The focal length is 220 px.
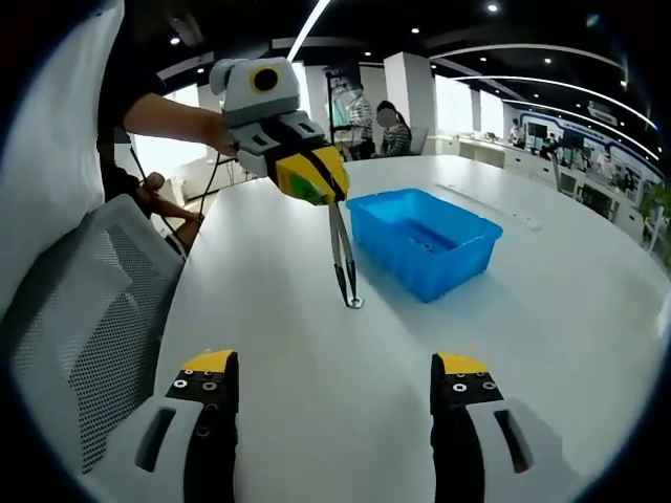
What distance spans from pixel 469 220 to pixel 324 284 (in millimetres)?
188

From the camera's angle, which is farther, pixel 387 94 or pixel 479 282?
pixel 387 94

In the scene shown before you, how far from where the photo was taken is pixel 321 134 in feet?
0.552

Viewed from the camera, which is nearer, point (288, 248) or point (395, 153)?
point (288, 248)

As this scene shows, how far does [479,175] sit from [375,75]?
14.746ft

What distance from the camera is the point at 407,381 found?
12.9 centimetres

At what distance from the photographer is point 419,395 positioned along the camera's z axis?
0.118 meters

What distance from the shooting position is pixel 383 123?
6.645 ft

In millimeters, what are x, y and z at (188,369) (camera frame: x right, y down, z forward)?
(-93, 71, 102)

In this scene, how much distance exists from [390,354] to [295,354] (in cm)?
7.3

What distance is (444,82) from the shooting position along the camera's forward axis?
11.410 feet

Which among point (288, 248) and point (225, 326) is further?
point (288, 248)

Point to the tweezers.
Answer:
[342,249]

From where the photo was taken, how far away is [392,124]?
1.989 meters

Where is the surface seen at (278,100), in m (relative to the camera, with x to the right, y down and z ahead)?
(-0.055, -0.147, 0.166)

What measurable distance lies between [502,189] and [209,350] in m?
0.723

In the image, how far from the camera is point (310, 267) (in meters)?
0.256

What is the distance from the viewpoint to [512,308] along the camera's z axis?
163mm
